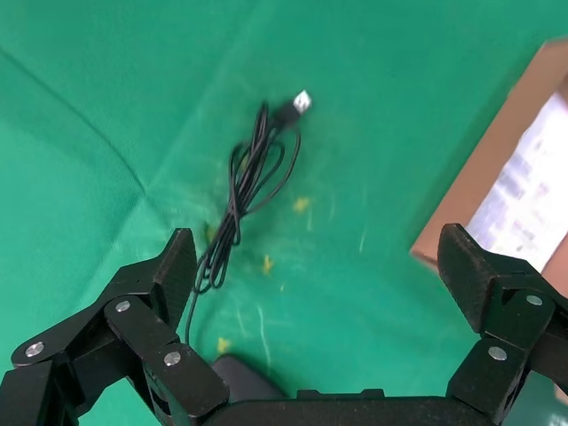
farther target (pixel (274, 145), pixel (75, 126)):
pixel (274, 145)
farther target (pixel (114, 362), pixel (81, 190)):
pixel (81, 190)
depth at pixel (144, 67):
265 millimetres
line length pixel (75, 21) to pixel (81, 190):
108 millimetres
